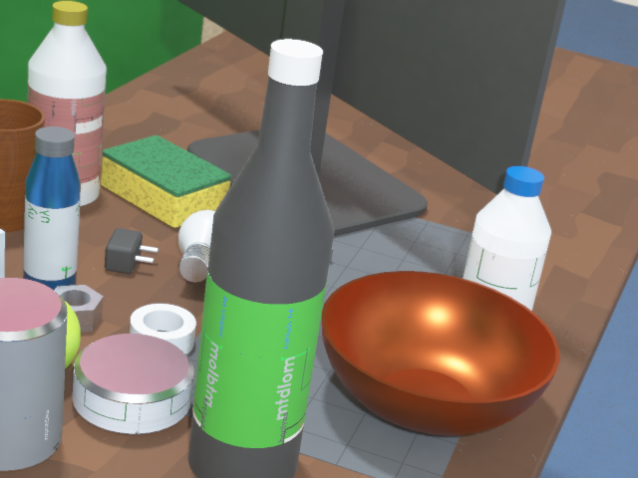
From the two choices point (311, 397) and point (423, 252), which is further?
point (423, 252)

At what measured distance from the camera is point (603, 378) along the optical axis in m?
2.627

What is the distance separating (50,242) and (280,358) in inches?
11.57

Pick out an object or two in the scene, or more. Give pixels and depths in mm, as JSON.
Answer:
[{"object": "plug", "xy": [126, 251], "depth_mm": 1048}, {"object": "bottle", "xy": [52, 210], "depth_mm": 976}]

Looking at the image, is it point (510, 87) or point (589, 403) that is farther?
point (589, 403)

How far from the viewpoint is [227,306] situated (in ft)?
2.509

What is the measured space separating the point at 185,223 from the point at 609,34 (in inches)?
159.84

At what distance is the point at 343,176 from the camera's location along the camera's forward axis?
1268 mm

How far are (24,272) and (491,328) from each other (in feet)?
1.256

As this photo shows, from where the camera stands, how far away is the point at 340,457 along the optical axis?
0.875 m

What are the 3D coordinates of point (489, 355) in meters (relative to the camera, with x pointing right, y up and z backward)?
(0.136, -0.092, -0.983)

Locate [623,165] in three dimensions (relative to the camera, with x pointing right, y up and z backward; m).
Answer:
(0.349, 0.084, -1.422)

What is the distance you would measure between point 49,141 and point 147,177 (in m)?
0.199

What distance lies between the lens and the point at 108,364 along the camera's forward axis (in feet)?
2.874

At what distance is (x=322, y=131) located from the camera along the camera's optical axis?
1214mm

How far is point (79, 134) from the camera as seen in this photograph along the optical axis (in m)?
1.122

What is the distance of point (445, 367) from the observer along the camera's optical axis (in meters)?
0.986

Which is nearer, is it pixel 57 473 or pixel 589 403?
pixel 57 473
